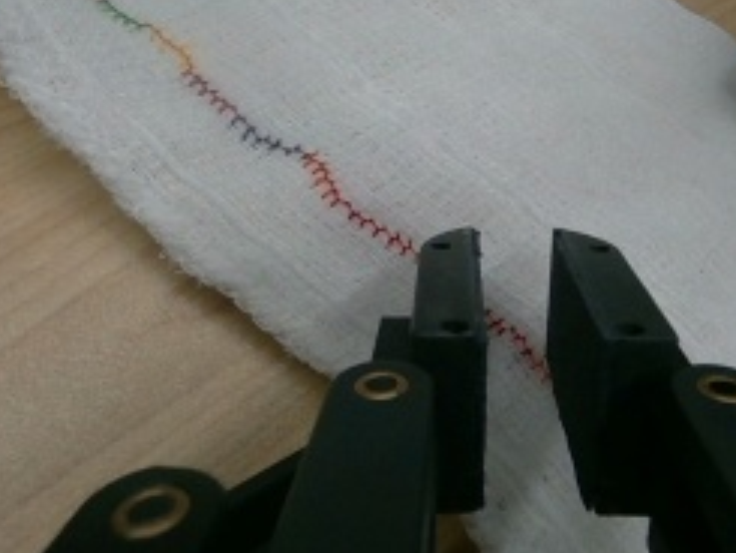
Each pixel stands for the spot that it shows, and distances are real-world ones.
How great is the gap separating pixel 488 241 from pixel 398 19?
0.195 feet

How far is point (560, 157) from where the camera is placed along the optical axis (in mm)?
121

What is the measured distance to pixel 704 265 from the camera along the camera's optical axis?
11.2cm

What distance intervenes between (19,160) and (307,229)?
0.184 feet

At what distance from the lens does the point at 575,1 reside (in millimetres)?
154

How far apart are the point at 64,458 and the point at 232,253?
3.7 centimetres

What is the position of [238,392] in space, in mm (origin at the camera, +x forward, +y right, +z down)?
(107, -20, 18)

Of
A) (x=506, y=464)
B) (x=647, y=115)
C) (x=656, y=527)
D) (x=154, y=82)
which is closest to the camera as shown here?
(x=656, y=527)

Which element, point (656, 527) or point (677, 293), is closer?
point (656, 527)

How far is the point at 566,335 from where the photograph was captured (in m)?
0.08

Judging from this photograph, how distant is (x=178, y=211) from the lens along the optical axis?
0.10m

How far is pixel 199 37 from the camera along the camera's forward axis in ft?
0.40

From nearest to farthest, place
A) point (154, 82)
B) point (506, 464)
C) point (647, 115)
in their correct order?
point (506, 464) → point (154, 82) → point (647, 115)

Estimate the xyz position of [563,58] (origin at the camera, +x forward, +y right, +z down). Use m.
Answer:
(0.141, 0.044, -0.049)

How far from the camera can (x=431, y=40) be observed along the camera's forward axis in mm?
134

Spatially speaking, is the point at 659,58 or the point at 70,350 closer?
the point at 70,350

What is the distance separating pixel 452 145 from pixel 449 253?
0.03 m

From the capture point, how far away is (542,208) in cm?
11.1

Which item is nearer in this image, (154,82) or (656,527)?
(656,527)

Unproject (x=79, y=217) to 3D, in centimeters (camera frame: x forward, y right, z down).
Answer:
(11.8, -4.9, -1.0)

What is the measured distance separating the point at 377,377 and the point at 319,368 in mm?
27

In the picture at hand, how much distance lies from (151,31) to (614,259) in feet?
0.29

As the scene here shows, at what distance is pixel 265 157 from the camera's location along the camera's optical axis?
10.8cm
